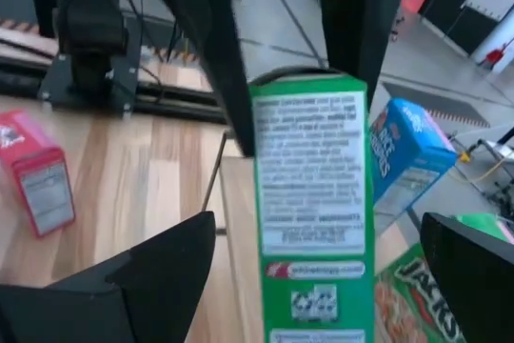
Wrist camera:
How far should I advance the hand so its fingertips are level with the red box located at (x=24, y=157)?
roughly 16.3 cm

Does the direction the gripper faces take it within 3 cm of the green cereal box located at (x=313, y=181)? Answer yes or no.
yes

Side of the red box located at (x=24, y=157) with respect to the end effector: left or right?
left

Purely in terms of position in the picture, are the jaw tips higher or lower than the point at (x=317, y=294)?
higher

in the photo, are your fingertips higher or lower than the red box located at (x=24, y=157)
lower

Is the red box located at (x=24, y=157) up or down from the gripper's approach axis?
down

